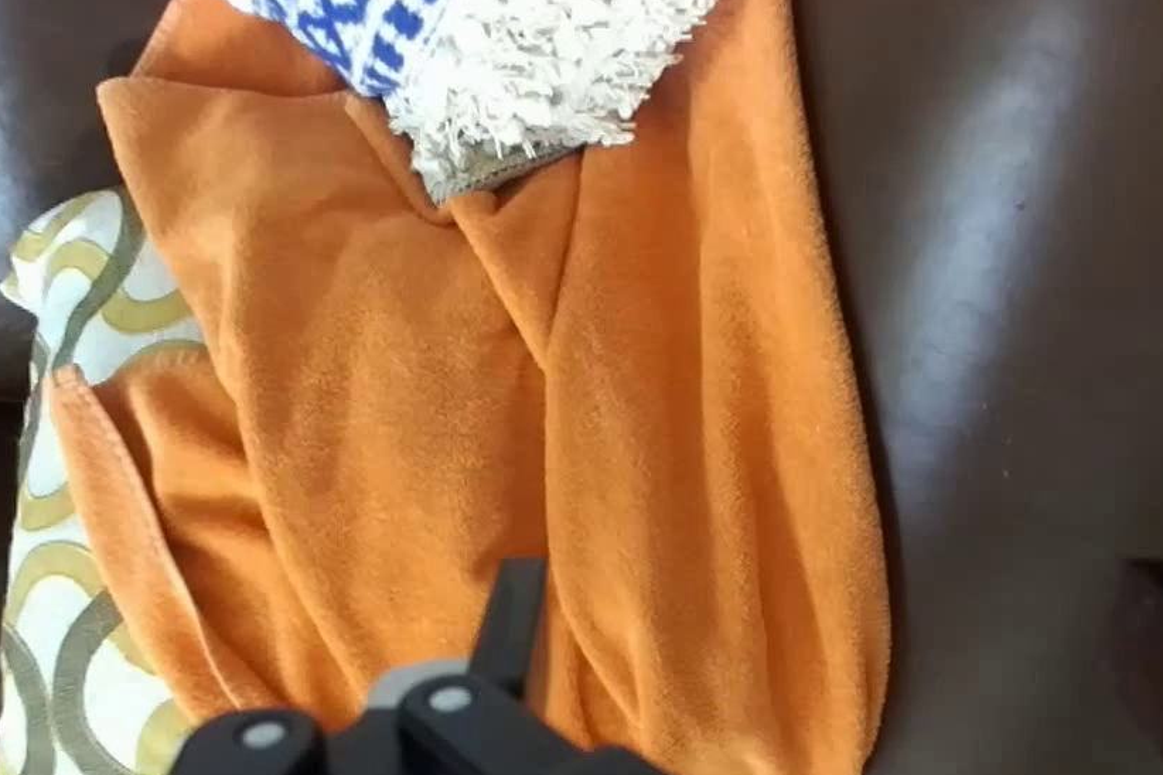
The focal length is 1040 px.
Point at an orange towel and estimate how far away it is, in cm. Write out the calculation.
Location: (525, 371)
Endpoints: (53, 407), (856, 400)
Size in pixels = √((856 - 53)² + (407 - 400)²) = 803 px
True size ≈ 41.6 cm
Distance = focal length × true size / size in pixels = 1040 × 41.6 / 803 = 53.9 cm
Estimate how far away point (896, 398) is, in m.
0.472
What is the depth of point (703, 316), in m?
0.526
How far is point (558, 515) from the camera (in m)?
0.510
